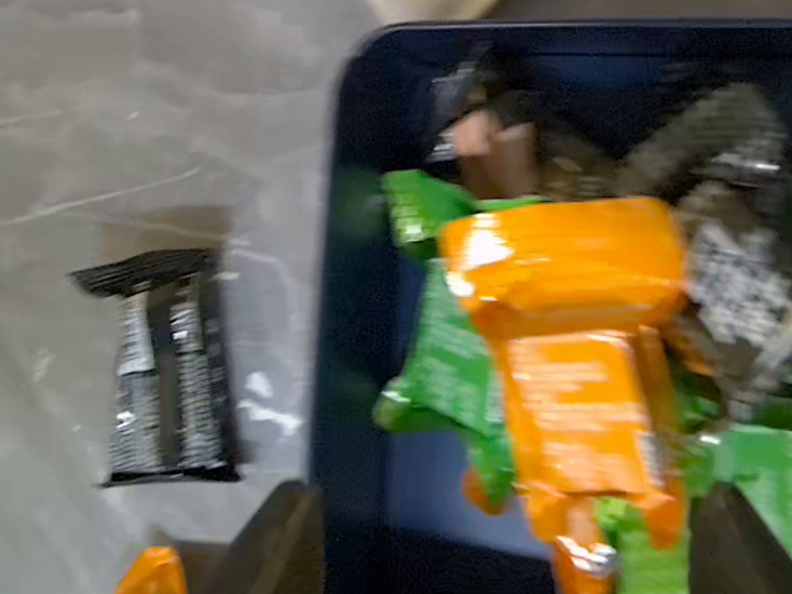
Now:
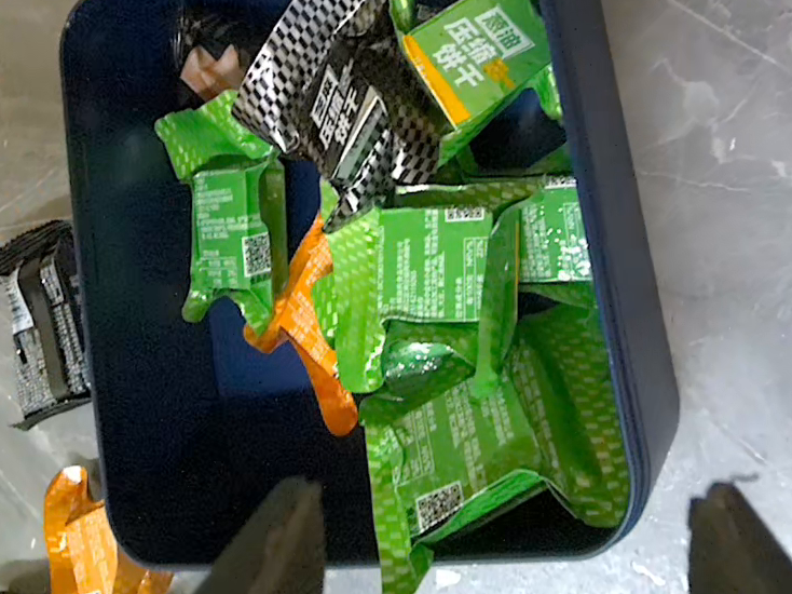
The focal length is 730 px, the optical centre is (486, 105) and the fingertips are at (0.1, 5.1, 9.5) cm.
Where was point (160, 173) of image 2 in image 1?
[380, 239]
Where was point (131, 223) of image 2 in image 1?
[350, 302]
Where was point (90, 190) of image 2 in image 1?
[329, 265]
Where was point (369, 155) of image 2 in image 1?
out of view
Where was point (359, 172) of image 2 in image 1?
[774, 385]
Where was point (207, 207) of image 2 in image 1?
[446, 307]
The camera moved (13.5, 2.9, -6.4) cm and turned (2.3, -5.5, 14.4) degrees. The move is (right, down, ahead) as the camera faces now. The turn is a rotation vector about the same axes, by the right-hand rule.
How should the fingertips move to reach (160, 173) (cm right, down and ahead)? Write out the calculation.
Same point in image 1: (380, 239)
Lens distortion: small
Without the rotation = (380, 239) rotated by (-2.3, 5.5, -14.4) degrees = (490, 282)
Shift in x = 490 − 160 = 330 px
Pixels from centre = 490 − 486 = 4 px
Depth = (focal length × move right − pixels from centre × move ahead) ÷ shift = (730 × 13.5 − 4 × (-6.4)) ÷ 330 = (9855 − (-25.6)) ÷ 330 = 9880.6 ÷ 330 = 29.9 cm
Right of the camera ≈ -13.5 cm
Down from the camera ≈ 2.6 cm
Offset = (right, down, depth) − fingertips = (-13.5, 2.6, 29.9) − (0.1, 5.1, 9.5) = (-13.6, -2.5, 20.4) cm
If I closed now, would that point be between the fingertips? no
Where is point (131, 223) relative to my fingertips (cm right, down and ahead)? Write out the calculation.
Same point in image 1: (350, 302)
Lens distortion: small
Without the rotation = (350, 302) rotated by (-2.3, 5.5, -14.4) degrees = (476, 351)
Shift in x = 476 − 131 = 345 px
Pixels from centre = 476 − 486 = -10 px
Depth = (focal length × move right − pixels from centre × move ahead) ÷ shift = (730 × 13.5 − (-10) × (-6.4)) ÷ 345 = (9855 − 64) ÷ 345 = 9791 ÷ 345 = 28.4 cm
Right of the camera ≈ -13.9 cm
Down from the camera ≈ 4.3 cm
Offset = (right, down, depth) − fingertips = (-13.9, 4.3, 28.4) − (0.1, 5.1, 9.5) = (-14.0, -0.8, 18.9) cm
If I closed now, would that point be between the fingertips? no
